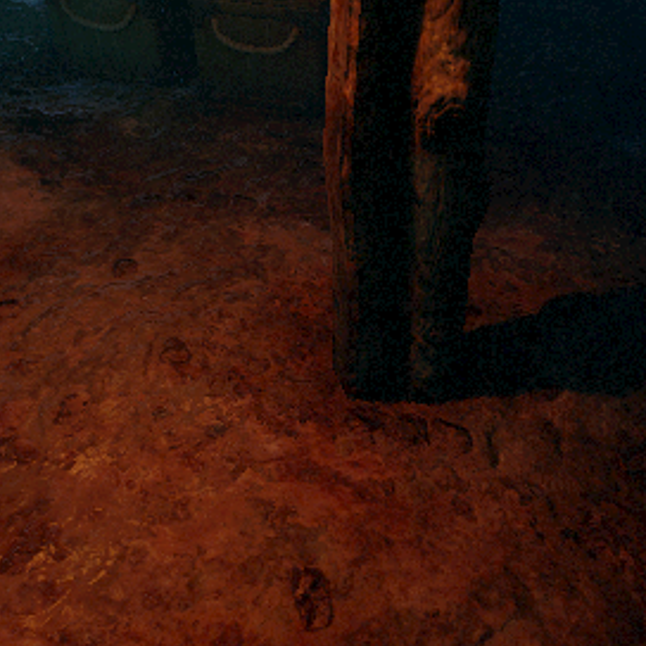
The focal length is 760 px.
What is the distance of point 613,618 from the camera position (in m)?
2.45

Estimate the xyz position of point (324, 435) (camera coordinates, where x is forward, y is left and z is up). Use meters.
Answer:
(3.02, -0.01, -0.45)

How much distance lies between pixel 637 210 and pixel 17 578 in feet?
12.4

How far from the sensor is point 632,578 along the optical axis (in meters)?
2.56

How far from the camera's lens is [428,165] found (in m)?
2.58

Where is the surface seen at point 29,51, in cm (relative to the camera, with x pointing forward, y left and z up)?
(681, 254, 237)

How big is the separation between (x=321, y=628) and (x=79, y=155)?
3.71m

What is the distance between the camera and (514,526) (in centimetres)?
275

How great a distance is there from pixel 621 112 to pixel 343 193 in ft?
12.7

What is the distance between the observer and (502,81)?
19.8ft

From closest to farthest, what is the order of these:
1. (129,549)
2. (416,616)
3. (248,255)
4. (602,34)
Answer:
(416,616)
(129,549)
(248,255)
(602,34)

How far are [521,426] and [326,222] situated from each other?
1.85 metres

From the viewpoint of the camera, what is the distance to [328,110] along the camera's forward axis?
262cm

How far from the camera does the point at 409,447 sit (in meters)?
3.02

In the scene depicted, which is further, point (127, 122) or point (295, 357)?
point (127, 122)

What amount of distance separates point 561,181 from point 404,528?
2912 mm

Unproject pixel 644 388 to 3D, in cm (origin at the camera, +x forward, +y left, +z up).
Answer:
(326, -142, -29)

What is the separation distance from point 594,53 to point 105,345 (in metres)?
5.14

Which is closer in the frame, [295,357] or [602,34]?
[295,357]

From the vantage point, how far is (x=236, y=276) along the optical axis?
4.01 meters

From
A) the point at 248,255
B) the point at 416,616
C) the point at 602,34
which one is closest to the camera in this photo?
the point at 416,616

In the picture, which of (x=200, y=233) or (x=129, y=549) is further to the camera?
(x=200, y=233)

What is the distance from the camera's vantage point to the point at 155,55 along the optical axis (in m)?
5.83
